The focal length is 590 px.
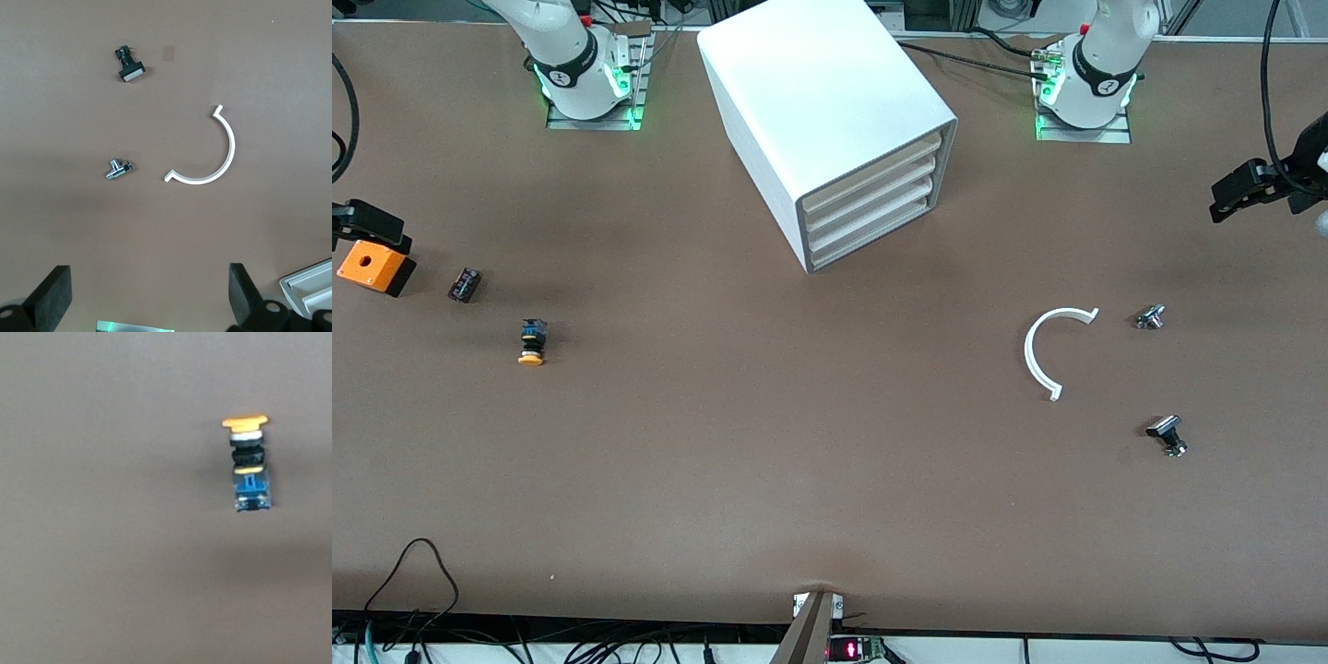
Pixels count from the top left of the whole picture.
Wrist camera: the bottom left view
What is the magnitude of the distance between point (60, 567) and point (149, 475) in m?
0.126

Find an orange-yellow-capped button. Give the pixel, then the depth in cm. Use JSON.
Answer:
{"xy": [249, 466], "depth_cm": 49.1}

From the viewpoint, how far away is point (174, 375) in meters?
0.518

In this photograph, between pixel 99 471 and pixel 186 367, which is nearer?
pixel 186 367

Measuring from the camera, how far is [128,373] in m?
0.525

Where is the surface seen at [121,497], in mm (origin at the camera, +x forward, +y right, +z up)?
(553, -39, 1)

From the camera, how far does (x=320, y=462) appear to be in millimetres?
511

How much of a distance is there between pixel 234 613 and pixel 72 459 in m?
0.207

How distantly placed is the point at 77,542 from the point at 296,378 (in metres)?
0.253

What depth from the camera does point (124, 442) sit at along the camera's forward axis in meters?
0.540

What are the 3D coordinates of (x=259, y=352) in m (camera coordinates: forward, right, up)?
(0.499, 0.080, 0.125)

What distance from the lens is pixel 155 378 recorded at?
1.710 ft

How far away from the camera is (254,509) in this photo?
50.2 cm

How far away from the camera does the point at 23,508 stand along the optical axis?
0.572 meters

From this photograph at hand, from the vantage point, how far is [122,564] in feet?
1.865

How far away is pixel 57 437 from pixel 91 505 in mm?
68

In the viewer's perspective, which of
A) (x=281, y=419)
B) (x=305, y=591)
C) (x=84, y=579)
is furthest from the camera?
(x=84, y=579)

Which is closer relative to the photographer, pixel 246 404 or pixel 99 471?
pixel 246 404
